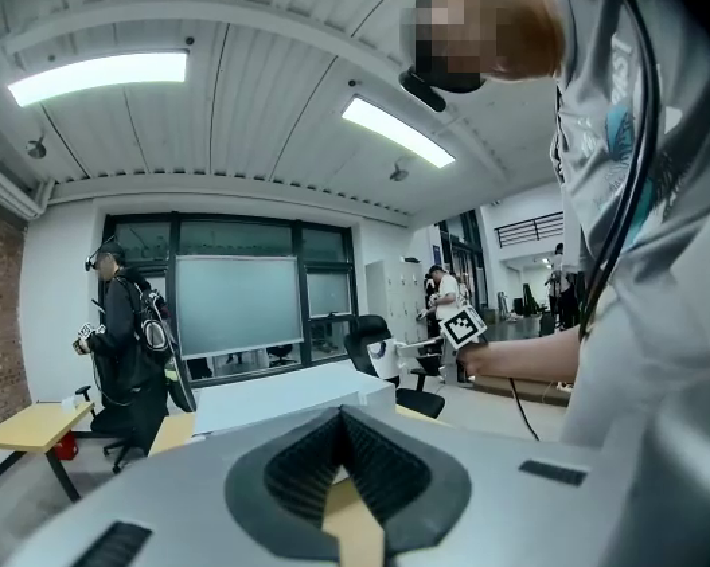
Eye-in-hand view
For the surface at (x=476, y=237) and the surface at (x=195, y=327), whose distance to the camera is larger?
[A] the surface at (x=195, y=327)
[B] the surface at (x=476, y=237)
[B]

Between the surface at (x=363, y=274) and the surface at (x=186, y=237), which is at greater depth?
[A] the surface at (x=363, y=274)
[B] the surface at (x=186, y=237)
[A]

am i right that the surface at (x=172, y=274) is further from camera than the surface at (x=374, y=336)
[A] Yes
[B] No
[A]

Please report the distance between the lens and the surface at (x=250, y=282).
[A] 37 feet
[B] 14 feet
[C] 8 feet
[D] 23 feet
[C]

